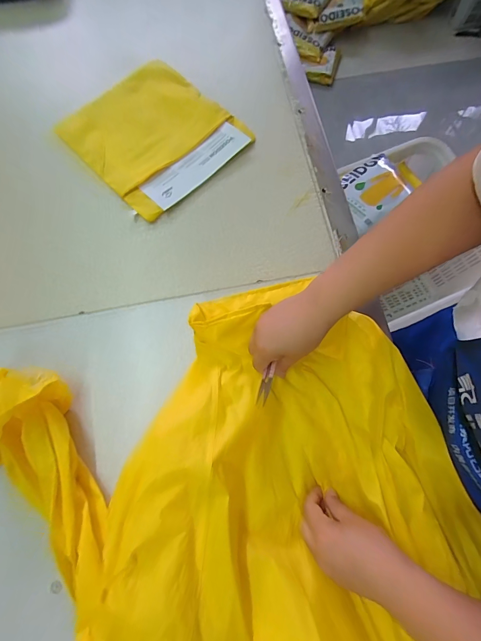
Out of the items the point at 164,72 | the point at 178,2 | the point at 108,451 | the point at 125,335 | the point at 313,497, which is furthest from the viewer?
the point at 178,2

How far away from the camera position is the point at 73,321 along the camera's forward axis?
0.482 meters

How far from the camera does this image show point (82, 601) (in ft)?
1.140

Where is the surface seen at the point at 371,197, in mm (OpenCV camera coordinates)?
(426, -400, 992)

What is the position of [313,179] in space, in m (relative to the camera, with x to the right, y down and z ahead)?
(0.132, -0.253, 0.548)

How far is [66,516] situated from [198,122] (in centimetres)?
66.2

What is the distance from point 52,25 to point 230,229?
0.749m

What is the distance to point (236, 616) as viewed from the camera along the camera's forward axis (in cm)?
31.6

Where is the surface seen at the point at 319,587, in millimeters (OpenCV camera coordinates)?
(90, 304, 347)

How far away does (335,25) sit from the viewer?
6.383 ft

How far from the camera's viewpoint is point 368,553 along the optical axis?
311 millimetres

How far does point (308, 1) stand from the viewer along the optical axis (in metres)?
1.831

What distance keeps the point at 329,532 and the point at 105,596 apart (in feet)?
0.802

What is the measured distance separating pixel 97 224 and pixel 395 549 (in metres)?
0.610

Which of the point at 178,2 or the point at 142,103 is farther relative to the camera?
the point at 178,2

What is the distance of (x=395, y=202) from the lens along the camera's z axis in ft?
3.242

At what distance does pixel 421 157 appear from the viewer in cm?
119.2

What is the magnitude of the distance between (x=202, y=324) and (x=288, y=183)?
31.9 centimetres

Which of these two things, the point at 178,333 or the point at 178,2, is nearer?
the point at 178,333

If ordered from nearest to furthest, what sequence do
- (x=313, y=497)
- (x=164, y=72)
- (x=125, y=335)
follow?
(x=313, y=497), (x=125, y=335), (x=164, y=72)

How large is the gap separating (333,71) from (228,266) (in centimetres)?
226.1

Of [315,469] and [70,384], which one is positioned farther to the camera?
[70,384]

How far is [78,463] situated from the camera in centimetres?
40.9
